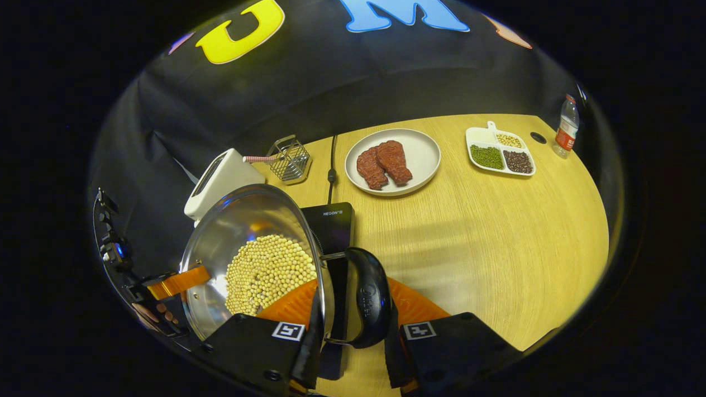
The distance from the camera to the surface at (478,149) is 310 mm.
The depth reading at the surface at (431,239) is 259 mm.
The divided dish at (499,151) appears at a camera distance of 282 mm.
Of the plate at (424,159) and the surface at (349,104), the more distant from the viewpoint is the surface at (349,104).
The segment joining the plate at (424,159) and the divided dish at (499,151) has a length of 184 mm.
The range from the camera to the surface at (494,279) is 175 mm.
